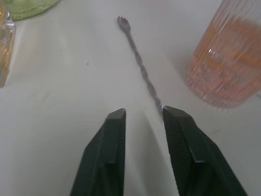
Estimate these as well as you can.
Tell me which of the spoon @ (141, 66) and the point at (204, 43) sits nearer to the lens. the point at (204, 43)
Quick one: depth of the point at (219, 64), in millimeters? 131 mm from the camera.
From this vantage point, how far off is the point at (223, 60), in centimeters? 12.6 cm.
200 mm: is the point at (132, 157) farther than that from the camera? no
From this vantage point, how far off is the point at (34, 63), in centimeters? Looks like 15.6 cm.
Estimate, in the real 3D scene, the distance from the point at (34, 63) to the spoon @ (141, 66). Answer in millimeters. Estimated: 106 mm.
